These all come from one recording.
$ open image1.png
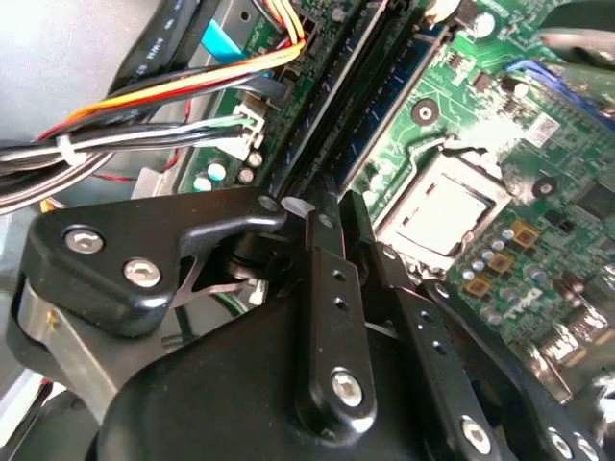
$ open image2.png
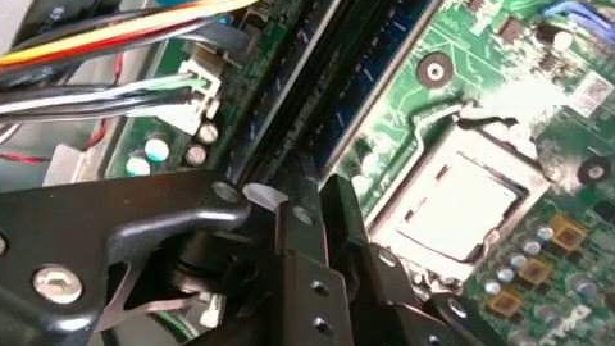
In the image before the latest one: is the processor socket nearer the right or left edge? Right
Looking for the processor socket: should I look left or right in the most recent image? Right
